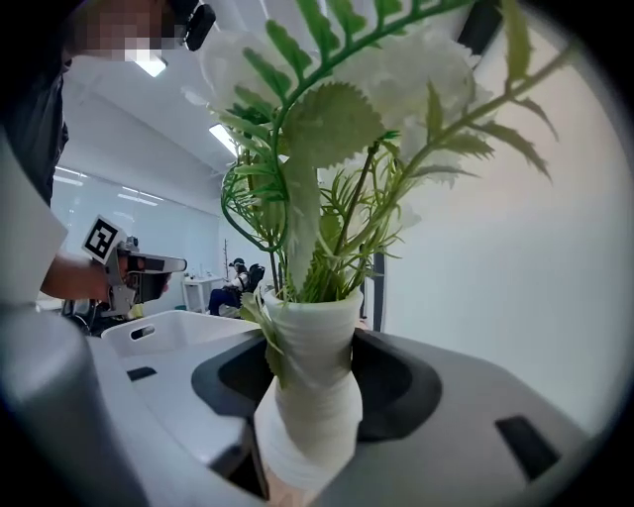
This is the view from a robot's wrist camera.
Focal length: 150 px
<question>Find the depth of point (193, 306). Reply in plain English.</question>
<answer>The z-distance from the camera to point (193, 306) is 2.557 metres.</answer>
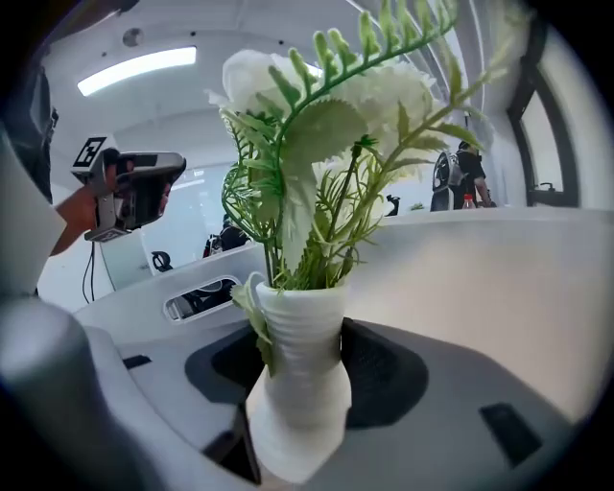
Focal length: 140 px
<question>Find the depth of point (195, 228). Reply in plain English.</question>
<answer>The z-distance from the camera to point (195, 228) is 2.084 metres.</answer>
